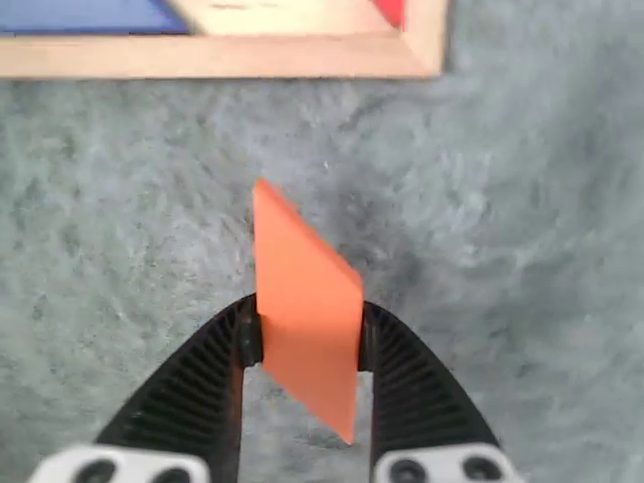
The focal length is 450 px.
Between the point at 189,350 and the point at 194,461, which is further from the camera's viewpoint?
the point at 189,350

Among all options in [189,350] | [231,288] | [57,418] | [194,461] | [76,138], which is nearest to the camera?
[194,461]

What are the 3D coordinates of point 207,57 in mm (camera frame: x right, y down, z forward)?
(-32, -47, 115)

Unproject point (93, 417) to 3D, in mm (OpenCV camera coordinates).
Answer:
(-90, 66, 172)

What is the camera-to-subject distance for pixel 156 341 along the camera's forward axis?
6.26 inches

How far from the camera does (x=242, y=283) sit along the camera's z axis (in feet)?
0.50

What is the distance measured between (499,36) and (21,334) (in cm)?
17.9

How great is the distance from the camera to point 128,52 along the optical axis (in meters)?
0.11

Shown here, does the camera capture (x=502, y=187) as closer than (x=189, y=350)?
No

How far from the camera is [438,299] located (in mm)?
156

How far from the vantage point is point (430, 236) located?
146 millimetres

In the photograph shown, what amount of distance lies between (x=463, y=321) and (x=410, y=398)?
2.91 inches

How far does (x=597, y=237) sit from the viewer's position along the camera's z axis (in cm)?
14.8

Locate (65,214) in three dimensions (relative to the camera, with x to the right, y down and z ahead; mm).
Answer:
(-82, -8, 139)

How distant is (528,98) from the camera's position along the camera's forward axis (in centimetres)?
12.9

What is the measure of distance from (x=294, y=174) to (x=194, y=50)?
1.68 inches

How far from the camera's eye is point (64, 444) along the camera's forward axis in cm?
17.7

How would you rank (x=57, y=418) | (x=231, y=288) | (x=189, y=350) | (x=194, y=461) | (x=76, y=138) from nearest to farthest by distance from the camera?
(x=194, y=461), (x=189, y=350), (x=76, y=138), (x=231, y=288), (x=57, y=418)

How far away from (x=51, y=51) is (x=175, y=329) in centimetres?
9.1

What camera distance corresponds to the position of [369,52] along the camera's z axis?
0.380ft

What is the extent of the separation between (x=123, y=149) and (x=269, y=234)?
5.6 centimetres

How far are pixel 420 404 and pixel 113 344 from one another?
0.381 feet

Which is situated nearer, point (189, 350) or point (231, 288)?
point (189, 350)
